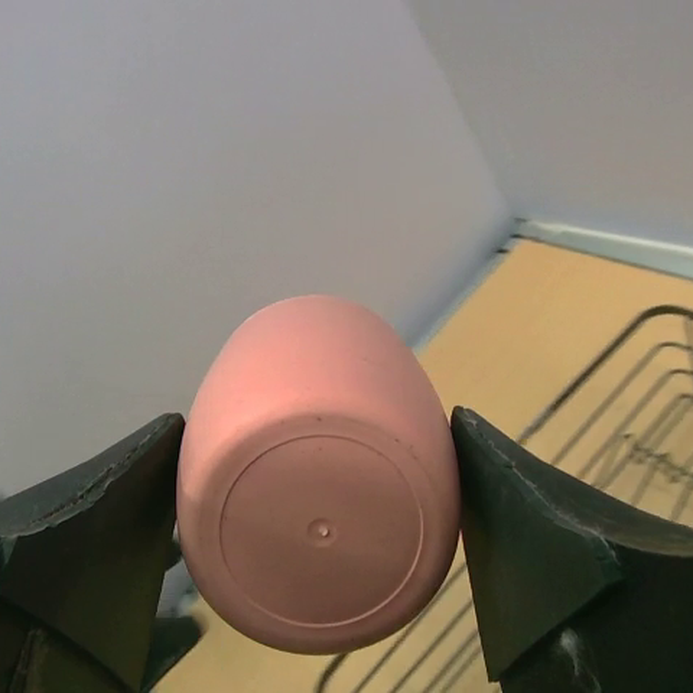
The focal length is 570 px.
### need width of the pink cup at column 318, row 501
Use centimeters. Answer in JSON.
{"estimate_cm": 5.3}

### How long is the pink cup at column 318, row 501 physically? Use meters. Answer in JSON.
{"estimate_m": 0.081}

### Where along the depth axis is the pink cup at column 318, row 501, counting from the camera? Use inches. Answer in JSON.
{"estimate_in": 4.1}

